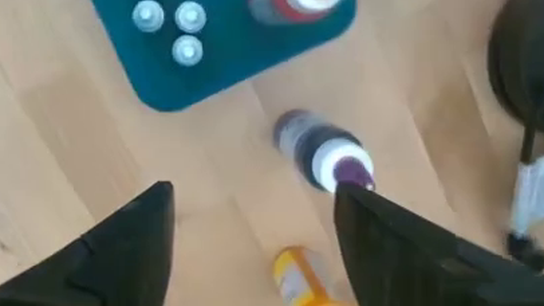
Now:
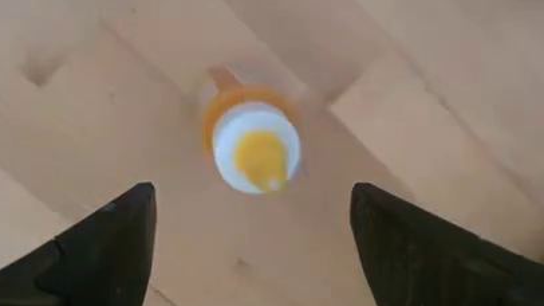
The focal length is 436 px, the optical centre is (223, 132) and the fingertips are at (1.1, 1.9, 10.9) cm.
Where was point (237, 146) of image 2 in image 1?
out of view
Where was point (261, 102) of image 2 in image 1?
out of view
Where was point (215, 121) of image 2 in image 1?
out of view
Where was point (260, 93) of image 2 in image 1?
out of view
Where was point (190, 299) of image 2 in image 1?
out of view
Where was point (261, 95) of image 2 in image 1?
out of view
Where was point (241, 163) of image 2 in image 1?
out of view
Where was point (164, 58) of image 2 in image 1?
[262, 231]
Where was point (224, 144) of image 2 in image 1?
out of view
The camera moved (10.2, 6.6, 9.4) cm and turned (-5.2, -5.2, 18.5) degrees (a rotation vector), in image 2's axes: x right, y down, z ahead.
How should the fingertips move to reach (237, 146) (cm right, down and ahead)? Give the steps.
Same point in image 1: out of view, so can't triangulate
Depth ≈ 13.7 cm
Right of the camera = (x − centre x) × depth ÷ focal length = (237 − 223) × 13.7 ÷ 436 = 0.4 cm
Down from the camera = (y − centre y) × depth ÷ focal length = (146 − 132) × 13.7 ÷ 436 = 0.4 cm
Offset = (right, down, depth) − fingertips = (0.4, 0.4, 13.7) − (1.1, 1.9, 10.9) = (-0.7, -1.5, 2.8) cm
Would the fingertips close on that exact spot? no
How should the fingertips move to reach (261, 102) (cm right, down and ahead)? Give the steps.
Same point in image 1: out of view, so can't triangulate
Depth ≈ 14.7 cm
Right of the camera = (x − centre x) × depth ÷ focal length = (261 − 223) × 14.7 ÷ 436 = 1.3 cm
Down from the camera = (y − centre y) × depth ÷ focal length = (102 − 132) × 14.7 ÷ 436 = -1.0 cm
Offset = (right, down, depth) − fingertips = (1.3, -1.0, 14.7) − (1.1, 1.9, 10.9) = (0.2, -2.9, 3.8) cm
Would the fingertips close on that exact spot? no
